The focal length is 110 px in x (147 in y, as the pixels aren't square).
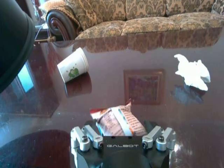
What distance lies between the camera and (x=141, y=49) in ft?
1.933

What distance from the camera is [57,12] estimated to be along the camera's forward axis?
1247mm

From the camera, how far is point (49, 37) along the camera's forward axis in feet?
4.560

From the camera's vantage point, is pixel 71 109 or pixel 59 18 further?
pixel 59 18

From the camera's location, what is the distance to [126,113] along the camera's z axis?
0.211 metres

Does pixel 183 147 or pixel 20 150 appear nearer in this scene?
pixel 183 147

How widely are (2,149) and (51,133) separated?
10.5 cm

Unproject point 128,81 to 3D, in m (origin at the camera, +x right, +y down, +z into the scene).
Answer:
(0.053, -0.009, 0.385)

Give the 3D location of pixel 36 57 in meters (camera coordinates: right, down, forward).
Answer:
(-0.465, -0.124, 0.684)

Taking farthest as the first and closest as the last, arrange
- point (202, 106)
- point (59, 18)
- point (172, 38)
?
point (59, 18)
point (172, 38)
point (202, 106)

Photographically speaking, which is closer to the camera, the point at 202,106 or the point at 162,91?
the point at 202,106

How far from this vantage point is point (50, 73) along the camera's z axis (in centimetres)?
50.0

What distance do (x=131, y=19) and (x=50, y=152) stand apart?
1.629 meters

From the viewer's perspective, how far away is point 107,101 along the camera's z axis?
32.6 centimetres

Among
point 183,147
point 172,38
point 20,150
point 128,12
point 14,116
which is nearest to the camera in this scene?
point 183,147

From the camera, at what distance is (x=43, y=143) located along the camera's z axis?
0.253 metres

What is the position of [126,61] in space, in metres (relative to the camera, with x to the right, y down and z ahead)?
(0.058, -0.077, 0.501)

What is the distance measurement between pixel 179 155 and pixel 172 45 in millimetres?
480

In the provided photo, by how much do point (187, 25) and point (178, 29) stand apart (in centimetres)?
9.1

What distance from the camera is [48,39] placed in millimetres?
1393

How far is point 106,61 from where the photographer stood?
53.0 cm

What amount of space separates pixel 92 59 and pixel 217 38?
2.131 feet

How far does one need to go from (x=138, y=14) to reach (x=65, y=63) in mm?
1460
